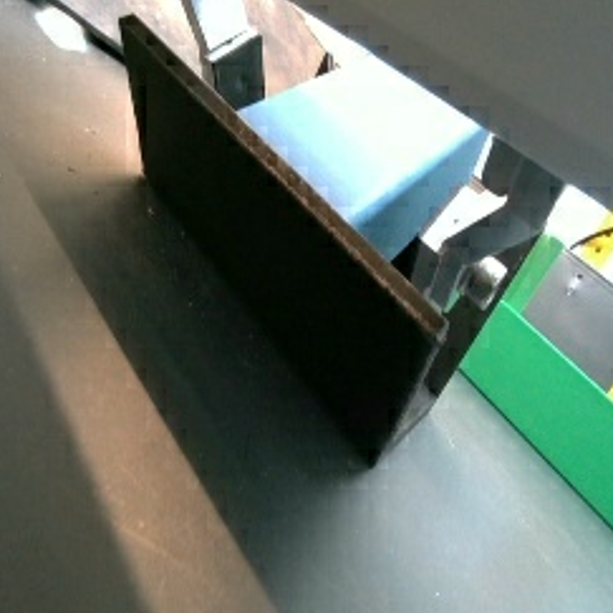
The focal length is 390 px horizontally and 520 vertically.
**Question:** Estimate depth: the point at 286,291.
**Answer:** Roughly 105mm.

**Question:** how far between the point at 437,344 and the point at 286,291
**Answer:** Roughly 43mm.

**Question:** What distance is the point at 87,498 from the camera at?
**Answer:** Roughly 52mm.

